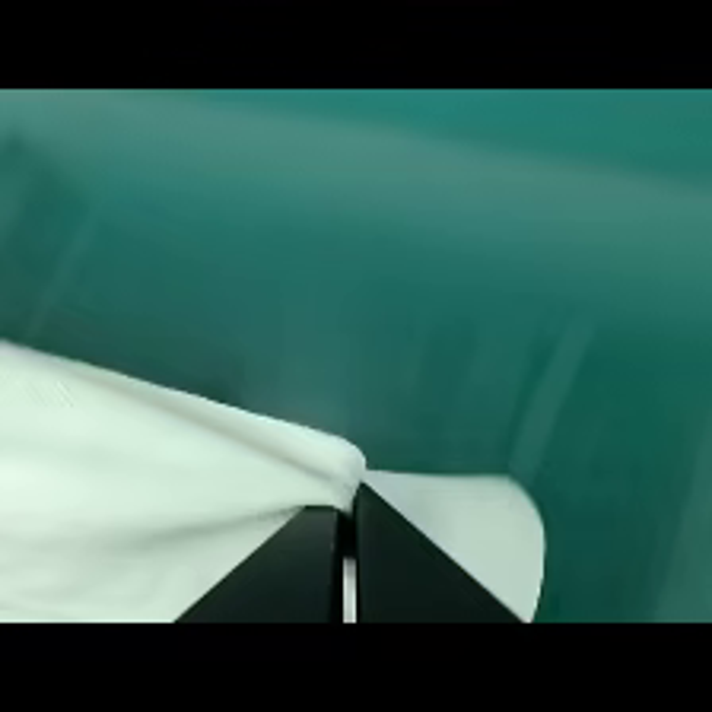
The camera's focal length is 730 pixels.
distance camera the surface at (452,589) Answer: 11.7 cm
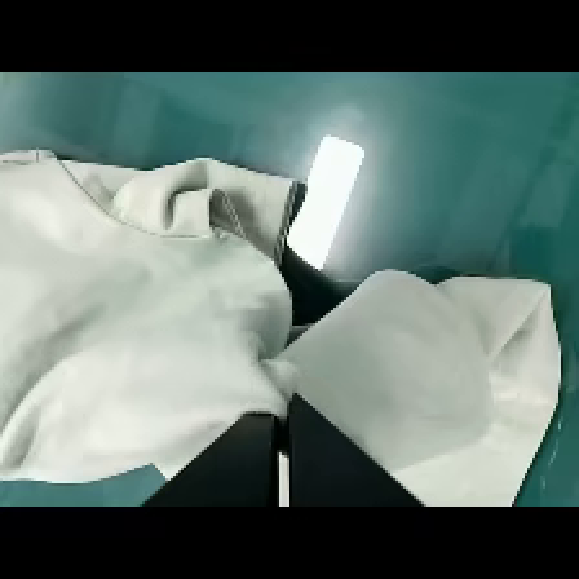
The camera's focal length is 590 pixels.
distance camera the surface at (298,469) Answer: 12.1 cm
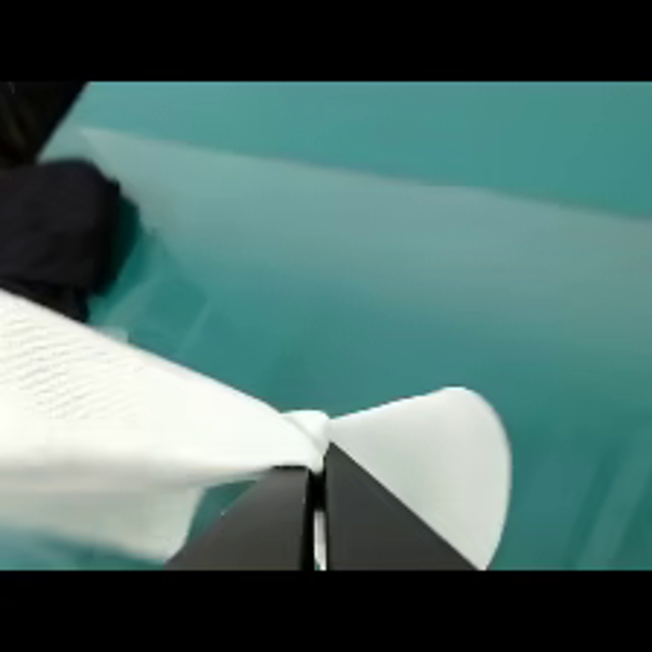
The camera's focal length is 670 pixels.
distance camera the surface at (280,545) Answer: 11.1 cm
